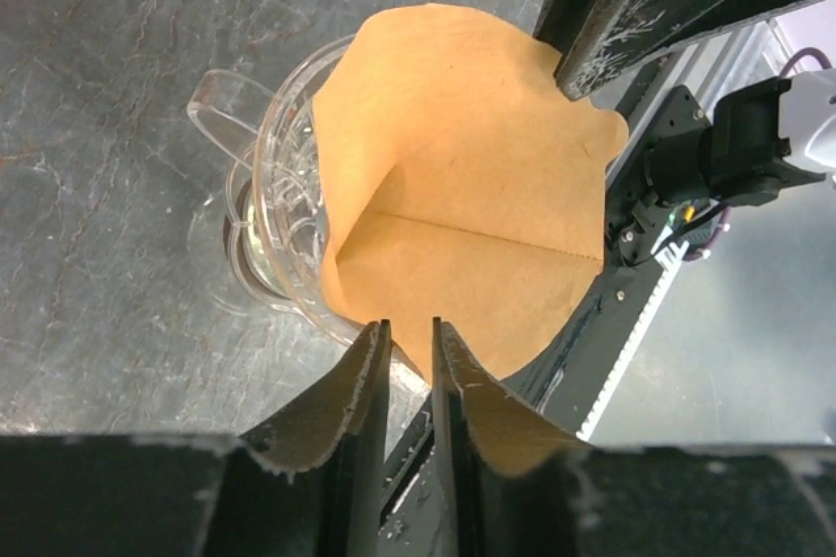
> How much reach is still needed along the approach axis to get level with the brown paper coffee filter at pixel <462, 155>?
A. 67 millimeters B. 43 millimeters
A.
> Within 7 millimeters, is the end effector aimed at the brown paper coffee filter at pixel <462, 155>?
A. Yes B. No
B.
